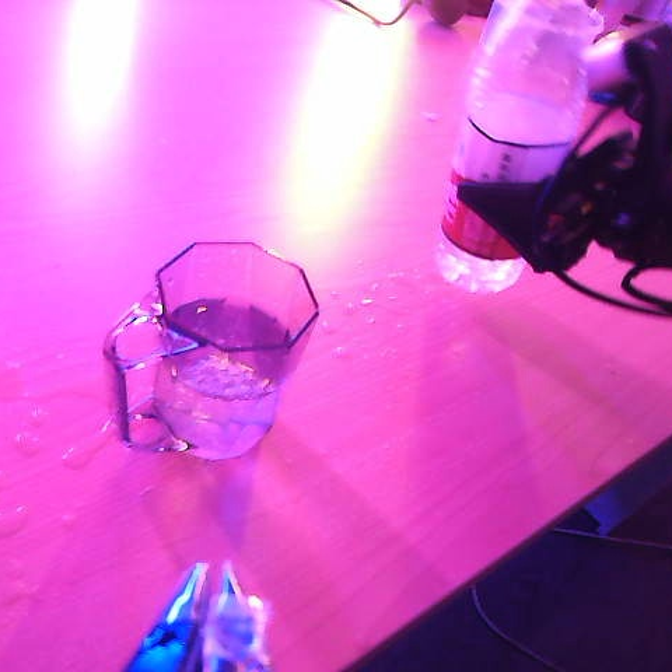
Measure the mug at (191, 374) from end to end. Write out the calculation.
Real size ≈ 12.5 cm
Opposite edges: (160, 450), (248, 242)
Size in the image = √((248 − 160)² + (450 − 242)²) = 226 px
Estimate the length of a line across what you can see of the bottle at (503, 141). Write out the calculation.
Real size ≈ 6.5 cm
Opposite edges: (461, 132), (564, 154)
Size in the image = √((564 − 461)² + (154 − 132)²) = 105 px
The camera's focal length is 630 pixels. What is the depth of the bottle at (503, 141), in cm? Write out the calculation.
Depth = focal length × real size ÷ size in the image = 630 × 6.5 ÷ 105 = 39.0 cm
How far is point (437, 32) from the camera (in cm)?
97.8
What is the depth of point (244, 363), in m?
0.302
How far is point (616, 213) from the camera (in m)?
0.378
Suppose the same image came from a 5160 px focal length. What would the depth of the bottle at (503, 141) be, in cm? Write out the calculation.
Depth = focal length × real size ÷ size in the image = 5160 × 6.5 ÷ 105 = 319.4 cm
